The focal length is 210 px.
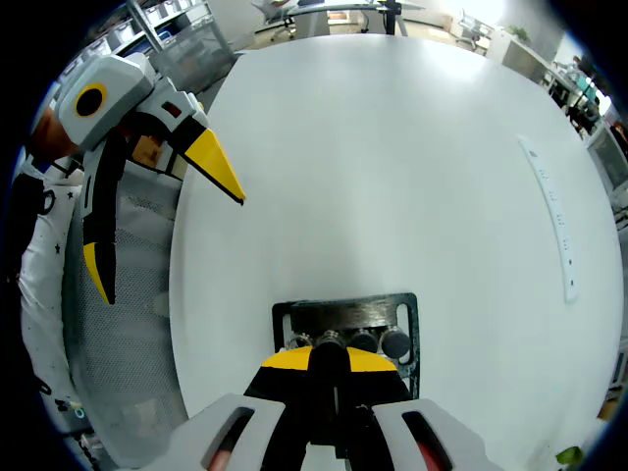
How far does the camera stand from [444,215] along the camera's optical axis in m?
0.201

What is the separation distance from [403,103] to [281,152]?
0.206 m

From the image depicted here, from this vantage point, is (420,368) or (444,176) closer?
(420,368)

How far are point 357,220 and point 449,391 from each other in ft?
0.708

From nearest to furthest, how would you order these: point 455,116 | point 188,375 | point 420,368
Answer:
point 420,368 → point 188,375 → point 455,116

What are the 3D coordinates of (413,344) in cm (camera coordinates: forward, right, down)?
(16.9, 8.5, 9.1)

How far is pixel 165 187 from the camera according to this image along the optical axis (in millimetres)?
241

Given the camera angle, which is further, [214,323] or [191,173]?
[191,173]

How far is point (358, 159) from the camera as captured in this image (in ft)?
0.752

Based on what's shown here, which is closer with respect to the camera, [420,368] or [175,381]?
[420,368]

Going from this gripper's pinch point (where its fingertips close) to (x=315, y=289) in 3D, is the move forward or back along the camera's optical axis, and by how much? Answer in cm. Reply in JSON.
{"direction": "forward", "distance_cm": 7.4}

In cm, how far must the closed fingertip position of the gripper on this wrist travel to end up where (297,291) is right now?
8.3

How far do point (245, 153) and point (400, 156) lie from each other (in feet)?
0.674

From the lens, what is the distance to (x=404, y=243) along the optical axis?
199 millimetres

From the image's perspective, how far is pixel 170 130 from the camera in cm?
8.9

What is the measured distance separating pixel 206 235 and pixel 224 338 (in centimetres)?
12.6

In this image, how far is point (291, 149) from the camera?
24.4 centimetres

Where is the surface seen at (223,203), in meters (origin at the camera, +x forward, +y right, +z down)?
(0.238, -0.127, -0.057)

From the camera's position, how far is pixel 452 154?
8.58 inches

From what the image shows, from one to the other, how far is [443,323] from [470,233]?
104 millimetres

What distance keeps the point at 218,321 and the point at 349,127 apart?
292mm

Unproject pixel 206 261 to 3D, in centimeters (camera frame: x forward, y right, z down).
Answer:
(22.2, -14.0, 1.5)

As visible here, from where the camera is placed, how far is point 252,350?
0.191 meters

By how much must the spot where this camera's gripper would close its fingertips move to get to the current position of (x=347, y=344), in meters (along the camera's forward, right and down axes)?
(0.003, 0.012, 0.002)

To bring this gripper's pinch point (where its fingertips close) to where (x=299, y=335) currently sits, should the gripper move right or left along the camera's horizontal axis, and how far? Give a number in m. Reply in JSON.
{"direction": "left", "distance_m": 0.022}

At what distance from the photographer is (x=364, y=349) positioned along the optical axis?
12.2 centimetres

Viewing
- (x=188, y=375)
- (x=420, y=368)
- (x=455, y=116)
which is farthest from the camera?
(x=455, y=116)
